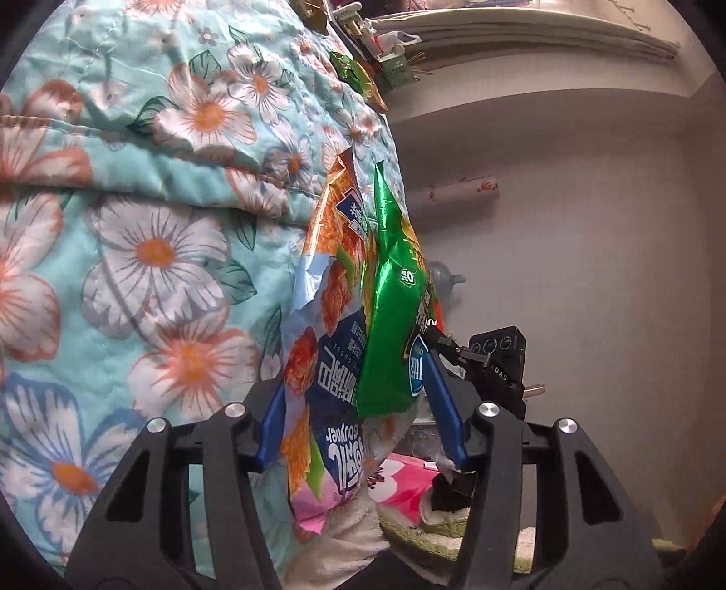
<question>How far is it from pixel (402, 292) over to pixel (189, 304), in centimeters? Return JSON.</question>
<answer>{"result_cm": 14}</answer>
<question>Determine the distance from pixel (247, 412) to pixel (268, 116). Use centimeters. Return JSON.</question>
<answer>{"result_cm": 17}</answer>
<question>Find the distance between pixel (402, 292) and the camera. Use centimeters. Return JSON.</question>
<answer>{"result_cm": 20}</answer>
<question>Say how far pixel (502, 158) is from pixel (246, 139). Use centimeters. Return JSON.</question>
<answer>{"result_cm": 190}</answer>
